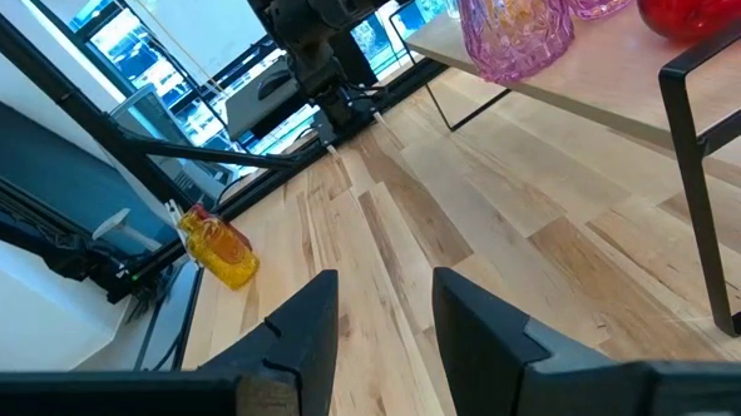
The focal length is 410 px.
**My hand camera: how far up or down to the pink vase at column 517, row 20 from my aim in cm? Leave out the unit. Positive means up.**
+8.3

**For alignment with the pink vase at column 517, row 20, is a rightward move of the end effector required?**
yep

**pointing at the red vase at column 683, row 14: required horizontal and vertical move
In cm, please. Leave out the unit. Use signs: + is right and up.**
[+15.2, +7.9]

